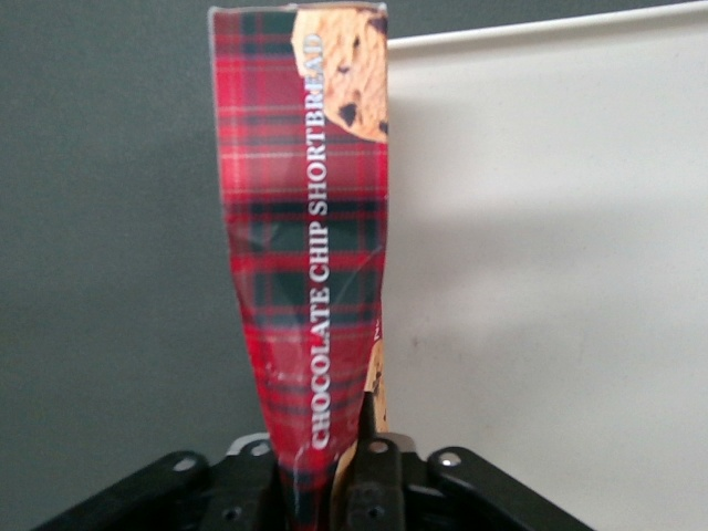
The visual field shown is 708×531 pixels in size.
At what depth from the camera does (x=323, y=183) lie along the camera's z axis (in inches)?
3.62

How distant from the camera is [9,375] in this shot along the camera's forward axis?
18.7 cm

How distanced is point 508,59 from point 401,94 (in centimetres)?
4.1

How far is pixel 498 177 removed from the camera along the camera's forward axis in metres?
0.17

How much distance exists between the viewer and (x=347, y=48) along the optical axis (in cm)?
8.9

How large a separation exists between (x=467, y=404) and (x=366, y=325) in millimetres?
108

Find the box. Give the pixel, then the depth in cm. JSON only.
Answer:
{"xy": [315, 254], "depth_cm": 9.4}

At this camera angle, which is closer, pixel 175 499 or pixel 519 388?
pixel 175 499

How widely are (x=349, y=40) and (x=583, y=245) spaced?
0.416 feet

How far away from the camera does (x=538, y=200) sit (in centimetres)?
16.6

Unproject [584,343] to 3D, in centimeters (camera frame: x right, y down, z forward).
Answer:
(9.4, 3.0, 17.7)

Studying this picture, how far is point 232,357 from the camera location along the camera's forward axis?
0.602 ft

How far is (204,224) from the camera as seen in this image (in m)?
0.17

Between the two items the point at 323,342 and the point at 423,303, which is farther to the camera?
the point at 423,303

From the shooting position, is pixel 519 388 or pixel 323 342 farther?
pixel 519 388

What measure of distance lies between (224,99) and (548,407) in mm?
173

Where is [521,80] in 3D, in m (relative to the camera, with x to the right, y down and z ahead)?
(0.061, -0.070, 0.157)

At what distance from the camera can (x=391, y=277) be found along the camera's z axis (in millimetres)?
173
